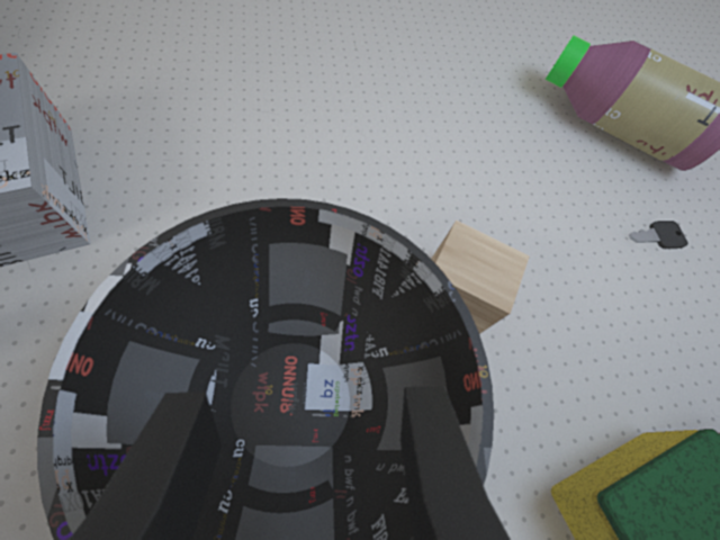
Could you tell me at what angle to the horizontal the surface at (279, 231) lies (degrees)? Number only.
73
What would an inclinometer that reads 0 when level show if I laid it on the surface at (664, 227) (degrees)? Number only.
0
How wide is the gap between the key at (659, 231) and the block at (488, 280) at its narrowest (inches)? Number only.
4.0
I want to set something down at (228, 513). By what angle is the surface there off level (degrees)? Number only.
53
